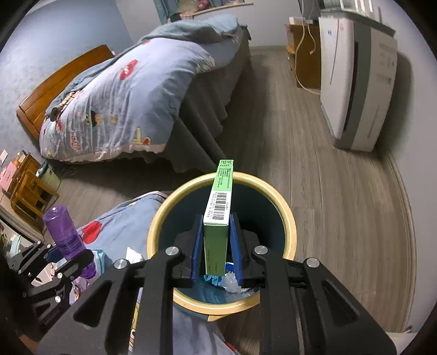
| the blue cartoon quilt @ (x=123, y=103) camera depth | 386 millimetres. |
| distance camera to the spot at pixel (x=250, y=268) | 69 millimetres. |
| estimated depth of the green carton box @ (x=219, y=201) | 132 millimetres. |
